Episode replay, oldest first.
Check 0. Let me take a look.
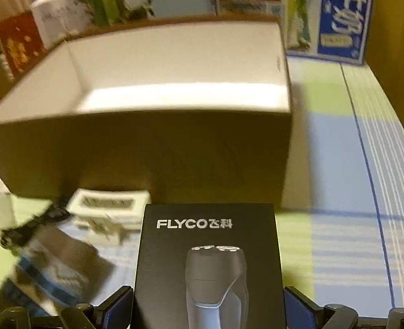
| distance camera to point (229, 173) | 26 cm |
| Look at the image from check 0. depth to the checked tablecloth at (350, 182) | 31 cm |
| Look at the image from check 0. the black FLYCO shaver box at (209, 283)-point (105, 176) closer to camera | the black FLYCO shaver box at (209, 283) |
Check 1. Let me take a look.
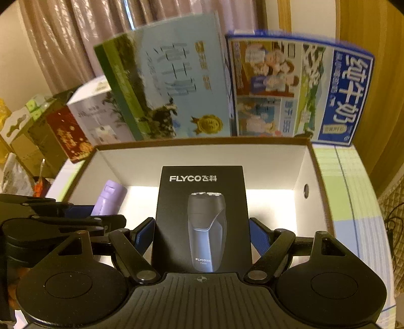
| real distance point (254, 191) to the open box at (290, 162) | 9 cm |
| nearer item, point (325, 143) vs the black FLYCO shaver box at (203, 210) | the black FLYCO shaver box at (203, 210) |
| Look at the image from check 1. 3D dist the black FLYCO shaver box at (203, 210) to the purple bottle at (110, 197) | 12 cm |
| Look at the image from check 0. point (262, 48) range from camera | 41 cm |
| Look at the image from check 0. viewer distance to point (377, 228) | 26 cm |
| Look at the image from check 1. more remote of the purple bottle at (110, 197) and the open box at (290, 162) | the open box |
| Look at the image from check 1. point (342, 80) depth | 24 cm |
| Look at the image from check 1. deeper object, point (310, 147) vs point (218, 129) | point (218, 129) |
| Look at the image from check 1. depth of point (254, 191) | 31 cm |
